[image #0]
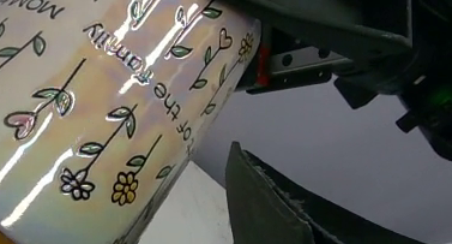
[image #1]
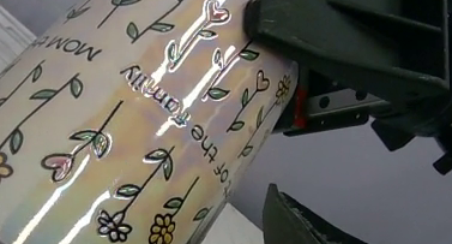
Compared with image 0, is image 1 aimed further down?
No
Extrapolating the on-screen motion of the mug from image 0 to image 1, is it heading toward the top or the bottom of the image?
The bottom
